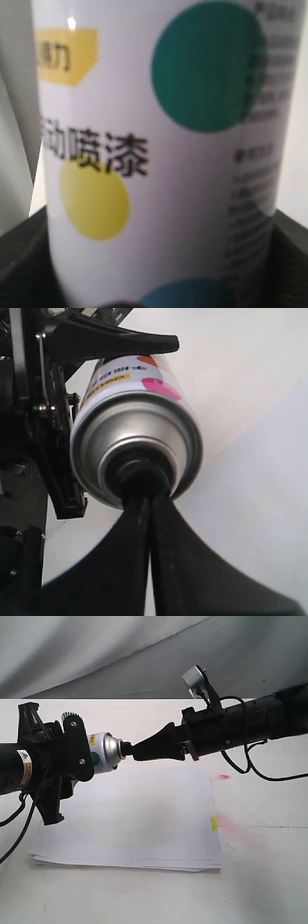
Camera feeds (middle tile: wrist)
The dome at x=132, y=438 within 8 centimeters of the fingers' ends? Yes.
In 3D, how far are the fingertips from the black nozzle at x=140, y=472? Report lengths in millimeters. 23 millimeters.
